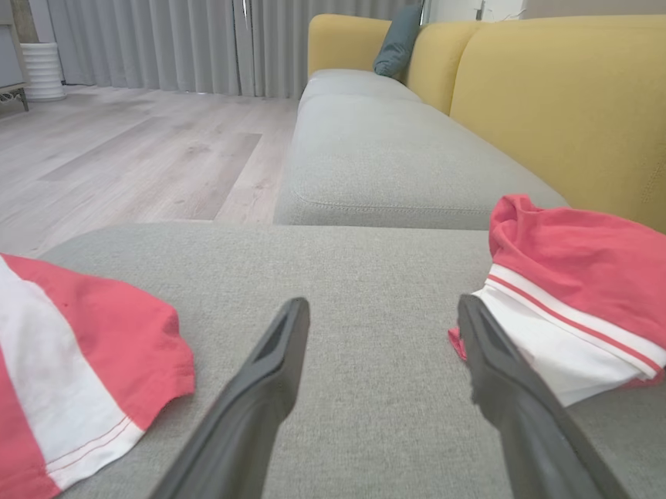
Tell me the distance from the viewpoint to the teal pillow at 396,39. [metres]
2.257 m.
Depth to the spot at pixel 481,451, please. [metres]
0.196 m.
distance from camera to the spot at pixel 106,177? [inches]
63.9 in.
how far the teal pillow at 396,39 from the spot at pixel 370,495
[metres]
2.508 m.
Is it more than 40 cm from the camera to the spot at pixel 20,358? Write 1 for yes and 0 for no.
0
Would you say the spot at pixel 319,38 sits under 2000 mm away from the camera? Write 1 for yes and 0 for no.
0
